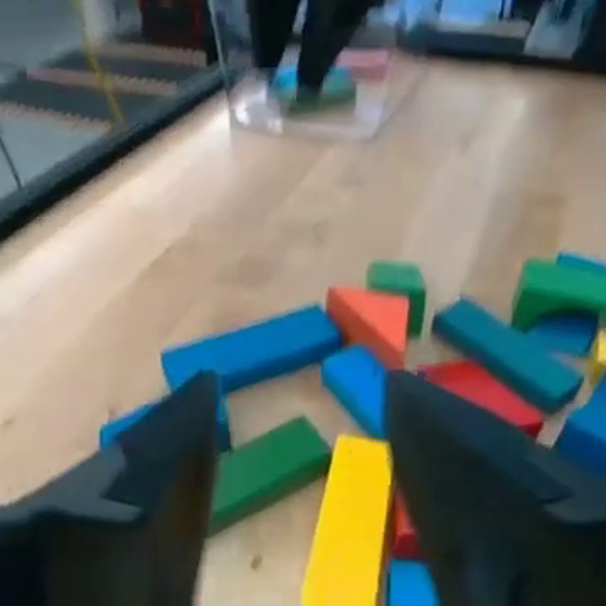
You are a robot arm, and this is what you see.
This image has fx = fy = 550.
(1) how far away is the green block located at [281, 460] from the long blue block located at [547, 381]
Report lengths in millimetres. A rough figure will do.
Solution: approximately 130 mm
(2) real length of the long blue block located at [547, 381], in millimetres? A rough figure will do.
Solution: approximately 71 mm
